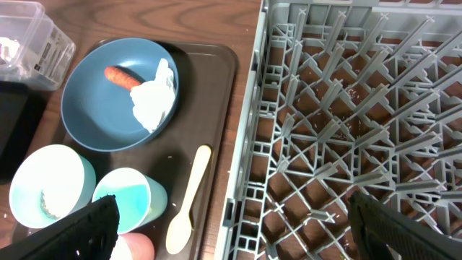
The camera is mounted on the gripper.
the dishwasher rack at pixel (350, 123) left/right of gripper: right
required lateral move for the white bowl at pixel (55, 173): left
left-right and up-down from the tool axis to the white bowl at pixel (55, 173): left: 291 mm and down: 158 mm
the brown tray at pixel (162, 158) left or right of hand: left
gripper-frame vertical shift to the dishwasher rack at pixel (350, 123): down: 69 mm
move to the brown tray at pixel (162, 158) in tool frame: left: 109 mm, down: 131 mm and forward: 253 mm
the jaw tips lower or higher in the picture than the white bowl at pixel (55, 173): lower
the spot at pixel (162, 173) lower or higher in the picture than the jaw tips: higher
